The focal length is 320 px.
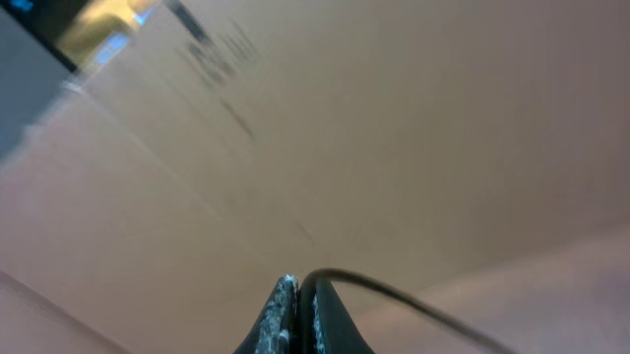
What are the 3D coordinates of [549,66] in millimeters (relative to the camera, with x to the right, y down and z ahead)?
(337, -155, 449)

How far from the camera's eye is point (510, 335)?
1.810 ft

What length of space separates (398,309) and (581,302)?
1.089 ft

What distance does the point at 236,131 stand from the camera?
55.2cm

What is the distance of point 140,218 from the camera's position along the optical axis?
68.7 centimetres

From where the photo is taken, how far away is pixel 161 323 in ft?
2.951

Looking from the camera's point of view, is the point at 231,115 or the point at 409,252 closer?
the point at 231,115

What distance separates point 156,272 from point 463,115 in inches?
29.81

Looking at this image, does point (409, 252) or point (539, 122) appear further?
point (409, 252)

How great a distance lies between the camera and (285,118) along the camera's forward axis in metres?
0.531

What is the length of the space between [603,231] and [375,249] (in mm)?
420

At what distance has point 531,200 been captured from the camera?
571mm

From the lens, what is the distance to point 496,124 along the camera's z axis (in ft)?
1.647

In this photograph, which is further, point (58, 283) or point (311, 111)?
point (58, 283)

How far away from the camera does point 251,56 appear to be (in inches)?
18.94

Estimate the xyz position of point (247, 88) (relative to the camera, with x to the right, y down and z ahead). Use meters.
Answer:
(-0.103, -0.140, 0.509)

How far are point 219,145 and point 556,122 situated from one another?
0.553 m
